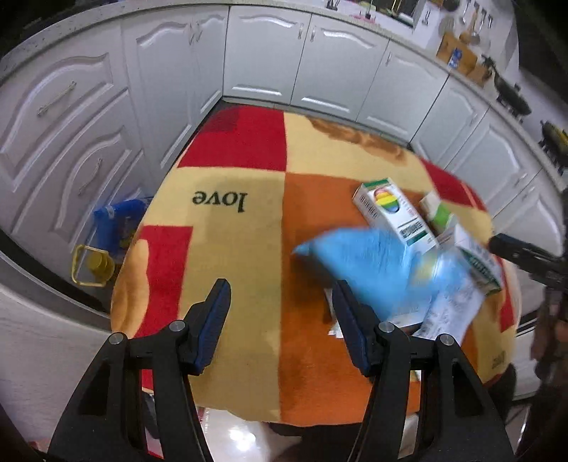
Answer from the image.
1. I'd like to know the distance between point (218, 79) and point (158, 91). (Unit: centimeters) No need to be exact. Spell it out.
Seventy centimetres
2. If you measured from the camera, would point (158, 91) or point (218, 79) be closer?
Point (158, 91)
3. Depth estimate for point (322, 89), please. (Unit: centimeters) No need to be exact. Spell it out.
One hundred fourteen centimetres
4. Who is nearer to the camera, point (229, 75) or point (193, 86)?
Point (193, 86)
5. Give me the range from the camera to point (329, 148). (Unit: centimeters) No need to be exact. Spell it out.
Twenty-nine centimetres
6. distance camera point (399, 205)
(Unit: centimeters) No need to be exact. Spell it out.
Twenty-two centimetres
